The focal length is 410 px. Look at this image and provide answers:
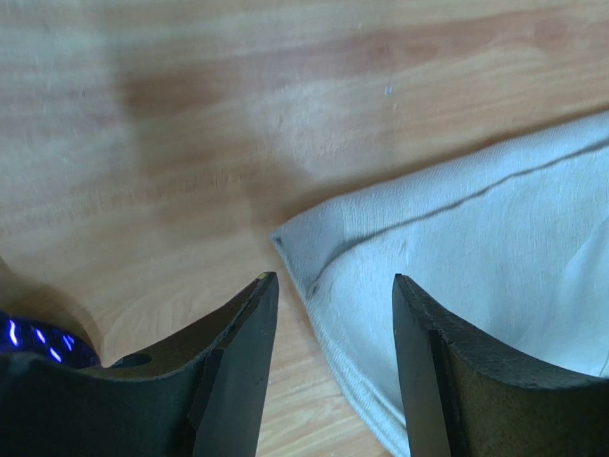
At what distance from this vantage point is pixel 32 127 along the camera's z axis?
0.441ft

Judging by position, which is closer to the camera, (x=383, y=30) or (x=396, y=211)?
(x=383, y=30)

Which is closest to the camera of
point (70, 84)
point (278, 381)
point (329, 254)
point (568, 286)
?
point (70, 84)

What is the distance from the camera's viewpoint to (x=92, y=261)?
0.16 meters

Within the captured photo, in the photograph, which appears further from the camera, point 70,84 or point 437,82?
point 437,82

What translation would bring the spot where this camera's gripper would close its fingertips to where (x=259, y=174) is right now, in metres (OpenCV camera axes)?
(-0.028, -0.041, 0.015)

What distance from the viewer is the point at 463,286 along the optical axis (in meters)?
0.22

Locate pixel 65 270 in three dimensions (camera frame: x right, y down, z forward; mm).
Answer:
(-87, 15, 156)

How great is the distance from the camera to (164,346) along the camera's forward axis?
85 millimetres

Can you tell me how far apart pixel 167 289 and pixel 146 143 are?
0.197 feet

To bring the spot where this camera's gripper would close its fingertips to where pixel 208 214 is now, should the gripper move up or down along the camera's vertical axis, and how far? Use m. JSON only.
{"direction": "up", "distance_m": 0.026}

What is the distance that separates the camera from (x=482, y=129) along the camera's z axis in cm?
18.8

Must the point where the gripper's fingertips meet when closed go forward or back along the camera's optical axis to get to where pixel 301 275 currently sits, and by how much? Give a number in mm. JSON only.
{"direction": "forward", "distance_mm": 37}

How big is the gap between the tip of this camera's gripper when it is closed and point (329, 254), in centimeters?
3.8

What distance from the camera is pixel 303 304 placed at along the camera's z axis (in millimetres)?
198

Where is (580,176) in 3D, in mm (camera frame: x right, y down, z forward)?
(151, -29, 213)

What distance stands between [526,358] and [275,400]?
0.17 metres

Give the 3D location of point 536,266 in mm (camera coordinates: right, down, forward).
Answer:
(138, 22, 234)

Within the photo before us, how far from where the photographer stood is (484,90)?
17.9 cm

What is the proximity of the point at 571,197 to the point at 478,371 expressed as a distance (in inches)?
7.90

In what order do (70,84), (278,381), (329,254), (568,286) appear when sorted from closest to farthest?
(70,84) → (329,254) → (278,381) → (568,286)

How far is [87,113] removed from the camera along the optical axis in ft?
0.45

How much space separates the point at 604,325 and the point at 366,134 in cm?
25.2

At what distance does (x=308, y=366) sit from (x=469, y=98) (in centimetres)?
15.4

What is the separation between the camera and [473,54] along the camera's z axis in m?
0.17

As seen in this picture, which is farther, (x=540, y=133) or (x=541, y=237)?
(x=541, y=237)

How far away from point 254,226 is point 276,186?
1.9 centimetres
